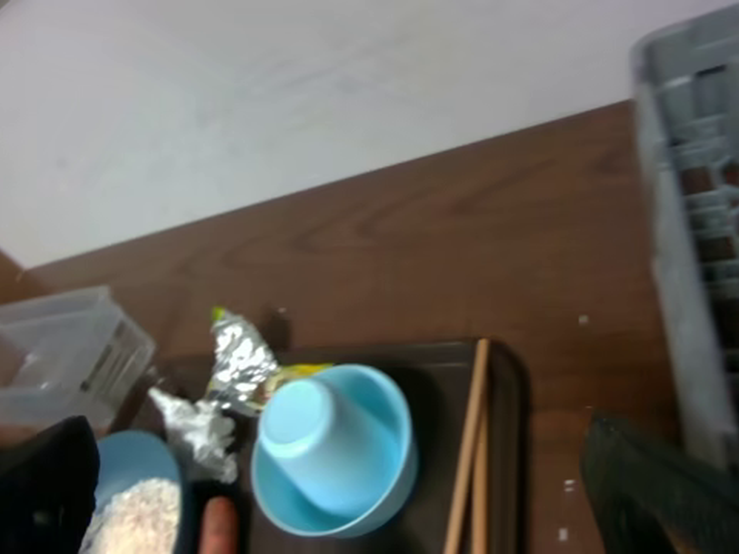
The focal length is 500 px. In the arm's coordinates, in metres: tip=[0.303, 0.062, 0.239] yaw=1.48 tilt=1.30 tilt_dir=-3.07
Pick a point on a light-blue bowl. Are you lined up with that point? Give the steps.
Light-blue bowl: pixel (357, 382)
Going straight down, the gripper lands: below the image
Offset right in the image ~ -0.087 m
Offset up in the image ~ 0.170 m
Image right, in the arm's axes = (cos(yaw), sin(yaw)) = (cos(1.48), sin(1.48)) = (0.091, 0.996)
Image up, in the arm's axes = (-sin(yaw), cos(yaw)) = (-0.996, 0.091)
Move = offset right * image right + offset up * image up = -0.087 * (0.091, 0.996) + 0.170 * (-0.996, 0.091) = (-0.177, -0.071) m
Goal = tip + move = (0.303, 0.062) + (-0.177, -0.071) = (0.126, -0.009) m
Length of the move = sqrt((-0.177)**2 + (-0.071)**2) = 0.191 m
Lined up (within 0.02 m)? 0.191 >= 0.02, so no
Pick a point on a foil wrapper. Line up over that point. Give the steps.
Foil wrapper: pixel (245, 368)
Going straight down, the gripper lands: below the image
Offset right in the image ~ -0.209 m
Offset up in the image ~ 0.237 m
Image right, in the arm's axes = (cos(yaw), sin(yaw)) = (cos(1.48), sin(1.48)) = (0.091, 0.996)
Image up, in the arm's axes = (-sin(yaw), cos(yaw)) = (-0.996, 0.091)
Move = offset right * image right + offset up * image up = -0.209 * (0.091, 0.996) + 0.237 * (-0.996, 0.091) = (-0.255, -0.187) m
Goal = tip + move = (0.303, 0.062) + (-0.255, -0.187) = (0.048, -0.125) m
Length of the move = sqrt((-0.255)**2 + (-0.187)**2) = 0.316 m
Lined up before the move (within 0.02 m)? 0.316 >= 0.02, so no
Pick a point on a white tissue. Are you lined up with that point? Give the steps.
White tissue: pixel (197, 423)
Going straight down, the gripper lands: below the image
Offset right in the image ~ -0.256 m
Offset up in the image ~ 0.193 m
Image right, in the arm's axes = (cos(yaw), sin(yaw)) = (cos(1.48), sin(1.48)) = (0.091, 0.996)
Image up, in the arm's axes = (-sin(yaw), cos(yaw)) = (-0.996, 0.091)
Move = offset right * image right + offset up * image up = -0.256 * (0.091, 0.996) + 0.193 * (-0.996, 0.091) = (-0.216, -0.237) m
Goal = tip + move = (0.303, 0.062) + (-0.216, -0.237) = (0.087, -0.175) m
Length of the move = sqrt((-0.216)**2 + (-0.237)**2) = 0.321 m
Lined up (within 0.02 m)? 0.321 >= 0.02, so no
